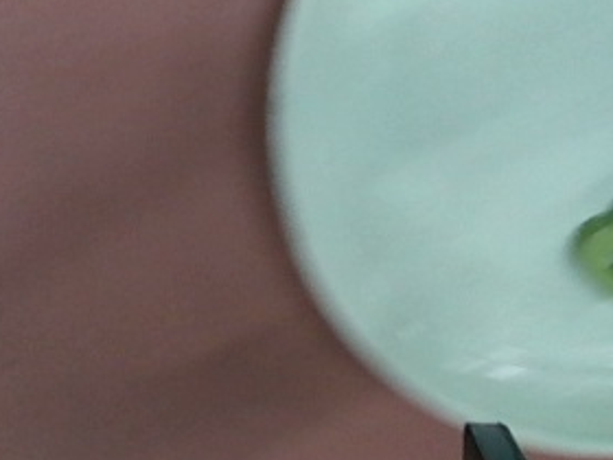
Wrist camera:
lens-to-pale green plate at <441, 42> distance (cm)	22.8
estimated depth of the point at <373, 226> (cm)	24.1
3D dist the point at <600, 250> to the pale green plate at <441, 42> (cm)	7.6
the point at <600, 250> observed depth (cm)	24.7
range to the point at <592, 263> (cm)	24.9
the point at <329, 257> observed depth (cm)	23.0
